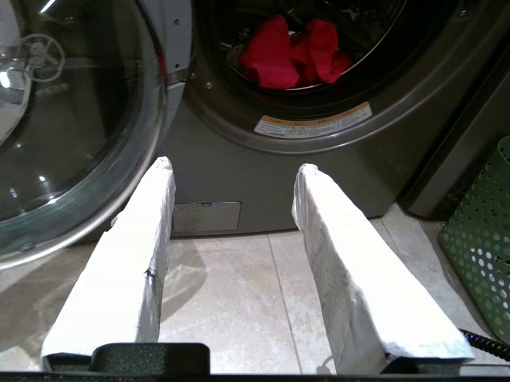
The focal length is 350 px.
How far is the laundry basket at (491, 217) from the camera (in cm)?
74.9
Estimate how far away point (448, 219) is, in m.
0.93
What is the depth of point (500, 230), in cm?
69.2
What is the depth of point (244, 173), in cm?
72.9
